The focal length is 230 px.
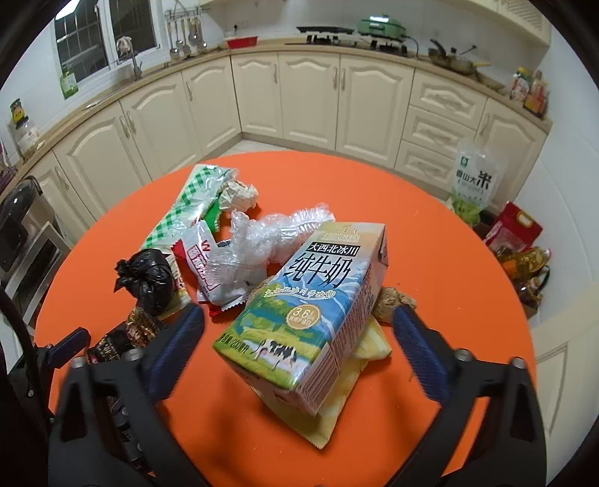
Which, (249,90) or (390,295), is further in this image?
(249,90)

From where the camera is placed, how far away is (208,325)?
0.544ft

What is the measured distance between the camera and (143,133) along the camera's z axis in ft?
3.33

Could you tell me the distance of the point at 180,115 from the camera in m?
1.19

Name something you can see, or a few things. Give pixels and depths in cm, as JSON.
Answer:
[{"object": "knotted black bag", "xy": [148, 279], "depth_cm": 14.2}, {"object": "red-and-white wrapper", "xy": [210, 270], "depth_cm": 16.9}, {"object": "milk carton", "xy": [314, 299], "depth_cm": 10.7}, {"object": "yellow packet", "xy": [337, 397], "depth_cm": 12.0}]

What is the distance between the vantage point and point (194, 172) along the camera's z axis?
268 millimetres

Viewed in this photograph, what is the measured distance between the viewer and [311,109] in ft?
4.36

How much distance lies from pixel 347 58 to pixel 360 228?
132.9 centimetres

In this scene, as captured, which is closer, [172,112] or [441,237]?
[441,237]

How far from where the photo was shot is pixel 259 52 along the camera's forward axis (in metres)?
1.15

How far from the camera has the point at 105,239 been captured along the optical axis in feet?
0.74

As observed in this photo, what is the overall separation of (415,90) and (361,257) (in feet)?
4.22

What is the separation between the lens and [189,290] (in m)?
0.18

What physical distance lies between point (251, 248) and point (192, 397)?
12.4cm

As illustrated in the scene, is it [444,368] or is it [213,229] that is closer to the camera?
[444,368]

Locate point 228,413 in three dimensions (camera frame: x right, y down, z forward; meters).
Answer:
(-0.047, 0.116, 0.123)

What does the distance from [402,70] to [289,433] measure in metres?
1.39

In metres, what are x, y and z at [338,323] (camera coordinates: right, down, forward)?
(0.018, 0.035, 0.096)
